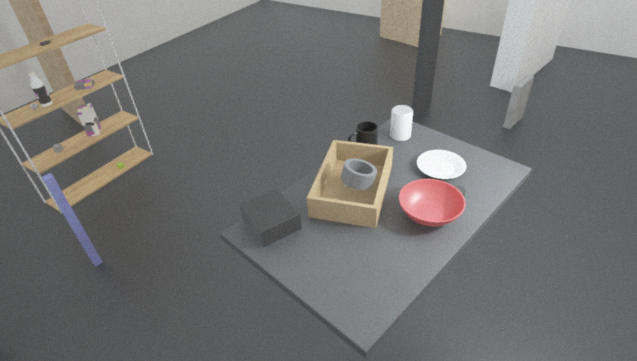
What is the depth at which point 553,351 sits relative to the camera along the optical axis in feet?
5.453

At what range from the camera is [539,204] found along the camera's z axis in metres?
2.300

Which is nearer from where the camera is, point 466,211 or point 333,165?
point 466,211

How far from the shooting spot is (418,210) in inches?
48.67

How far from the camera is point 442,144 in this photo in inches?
58.98

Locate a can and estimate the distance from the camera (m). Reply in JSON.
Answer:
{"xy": [401, 122], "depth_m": 1.472}

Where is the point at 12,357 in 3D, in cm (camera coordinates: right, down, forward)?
(-127.5, 73.7, 176.1)

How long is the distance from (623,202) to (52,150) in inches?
125.94

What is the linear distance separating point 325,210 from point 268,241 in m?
0.183

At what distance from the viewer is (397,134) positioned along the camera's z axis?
1.507 metres

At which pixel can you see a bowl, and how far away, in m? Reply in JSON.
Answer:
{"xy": [432, 201], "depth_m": 1.261}

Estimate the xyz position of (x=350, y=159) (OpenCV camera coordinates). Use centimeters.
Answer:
(9.7, -6.3, 128.5)

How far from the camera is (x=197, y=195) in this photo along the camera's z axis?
2.507 m

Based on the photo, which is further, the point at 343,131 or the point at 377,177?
the point at 343,131

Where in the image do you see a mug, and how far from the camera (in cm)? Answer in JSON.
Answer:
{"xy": [366, 136], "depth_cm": 144.8}

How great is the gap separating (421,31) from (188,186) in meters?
1.742

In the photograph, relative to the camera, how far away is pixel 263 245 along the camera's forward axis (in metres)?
1.157

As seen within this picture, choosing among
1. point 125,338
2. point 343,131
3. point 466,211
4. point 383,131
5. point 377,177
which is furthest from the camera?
point 343,131

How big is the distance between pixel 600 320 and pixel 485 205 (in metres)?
0.989

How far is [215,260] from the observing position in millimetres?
2113
